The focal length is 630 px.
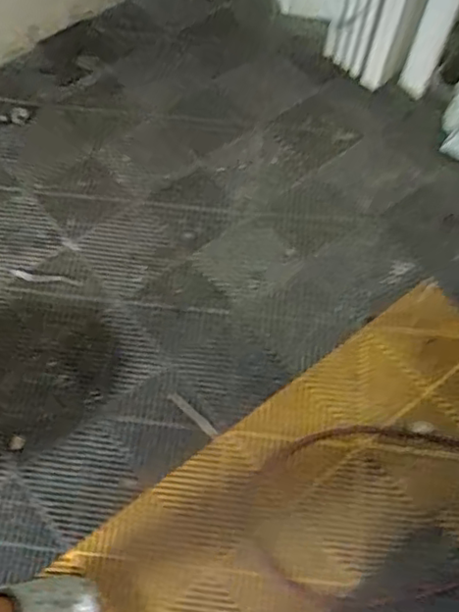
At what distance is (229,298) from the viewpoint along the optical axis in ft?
4.78

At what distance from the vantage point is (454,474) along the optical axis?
4.196 ft

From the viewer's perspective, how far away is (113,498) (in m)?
1.25

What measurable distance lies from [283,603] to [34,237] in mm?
997

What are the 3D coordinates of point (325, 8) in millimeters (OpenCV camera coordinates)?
(251, -783, 1789)

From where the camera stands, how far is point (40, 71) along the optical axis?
176.7 cm

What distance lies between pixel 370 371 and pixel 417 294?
0.22 meters

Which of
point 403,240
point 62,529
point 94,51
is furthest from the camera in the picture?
point 94,51

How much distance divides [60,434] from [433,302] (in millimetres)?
876

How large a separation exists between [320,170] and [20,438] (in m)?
0.94

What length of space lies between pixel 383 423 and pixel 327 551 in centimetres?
29.6

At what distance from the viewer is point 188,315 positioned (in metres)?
1.44

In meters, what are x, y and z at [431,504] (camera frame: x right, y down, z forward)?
(0.401, 0.397, 1.252)

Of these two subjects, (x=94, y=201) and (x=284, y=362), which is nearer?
(x=284, y=362)

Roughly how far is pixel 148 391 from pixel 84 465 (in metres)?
0.20

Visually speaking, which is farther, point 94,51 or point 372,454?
point 94,51

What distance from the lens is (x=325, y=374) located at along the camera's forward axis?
1398 mm

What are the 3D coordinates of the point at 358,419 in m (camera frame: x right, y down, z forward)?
(0.274, 0.243, 1.352)

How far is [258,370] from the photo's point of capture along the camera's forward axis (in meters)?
1.38

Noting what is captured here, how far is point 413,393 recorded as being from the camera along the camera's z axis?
1.37m

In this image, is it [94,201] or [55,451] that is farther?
[94,201]

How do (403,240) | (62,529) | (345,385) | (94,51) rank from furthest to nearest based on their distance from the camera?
(94,51) → (403,240) → (345,385) → (62,529)

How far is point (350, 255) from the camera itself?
153.8 centimetres
